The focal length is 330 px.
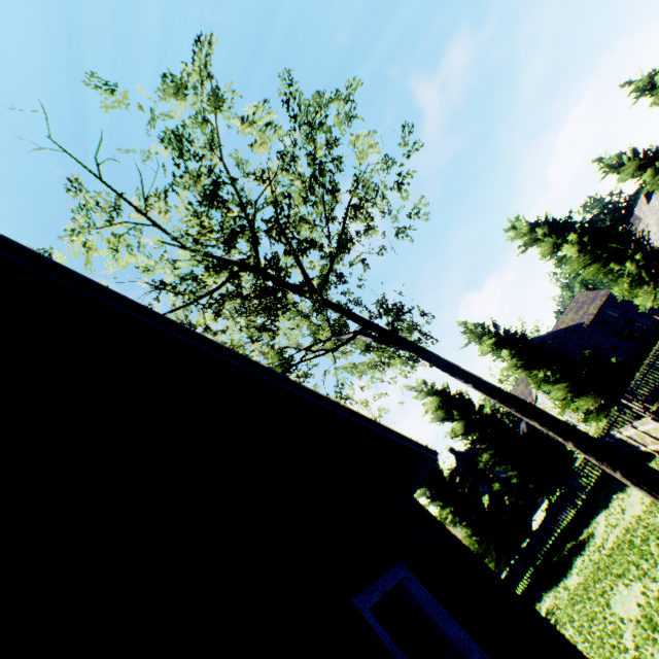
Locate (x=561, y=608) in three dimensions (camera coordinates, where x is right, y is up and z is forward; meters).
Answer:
(8.36, -10.03, 11.87)

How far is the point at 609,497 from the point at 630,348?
34769 millimetres

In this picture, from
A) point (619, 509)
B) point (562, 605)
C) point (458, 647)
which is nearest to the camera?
point (458, 647)

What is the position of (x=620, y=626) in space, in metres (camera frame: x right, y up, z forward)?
(6.63, -6.78, 7.52)

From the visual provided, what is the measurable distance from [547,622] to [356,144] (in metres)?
18.9

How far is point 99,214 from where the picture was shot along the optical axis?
12781mm

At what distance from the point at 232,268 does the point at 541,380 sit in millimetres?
22181

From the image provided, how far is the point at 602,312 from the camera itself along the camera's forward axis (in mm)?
50812

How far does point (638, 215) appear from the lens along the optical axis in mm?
58688

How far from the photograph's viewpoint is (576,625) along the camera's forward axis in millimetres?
9500

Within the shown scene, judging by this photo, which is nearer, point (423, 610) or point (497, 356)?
point (423, 610)

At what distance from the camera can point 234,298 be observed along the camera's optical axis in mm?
16078

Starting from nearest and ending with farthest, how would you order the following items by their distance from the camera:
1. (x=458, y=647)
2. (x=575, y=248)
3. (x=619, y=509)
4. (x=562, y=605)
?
(x=458, y=647)
(x=562, y=605)
(x=619, y=509)
(x=575, y=248)

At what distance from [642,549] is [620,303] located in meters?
55.5

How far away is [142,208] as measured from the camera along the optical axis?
14812 mm

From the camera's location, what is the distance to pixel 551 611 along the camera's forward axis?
1242cm

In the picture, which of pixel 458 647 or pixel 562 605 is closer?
pixel 458 647

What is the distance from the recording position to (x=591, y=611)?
367 inches

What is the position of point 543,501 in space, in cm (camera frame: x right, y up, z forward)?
(2492, -2012, 3844)

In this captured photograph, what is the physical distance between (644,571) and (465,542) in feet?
53.7

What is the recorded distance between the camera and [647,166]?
974 inches

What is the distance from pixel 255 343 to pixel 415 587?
17027 mm
